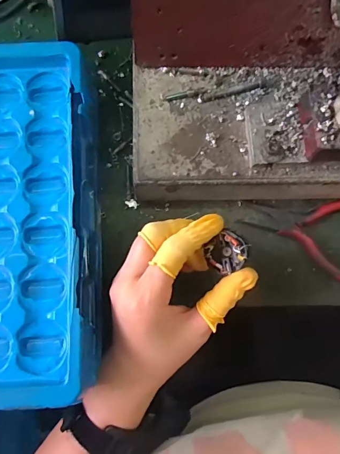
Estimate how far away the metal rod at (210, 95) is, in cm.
28.4
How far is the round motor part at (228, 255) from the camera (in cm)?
25.0
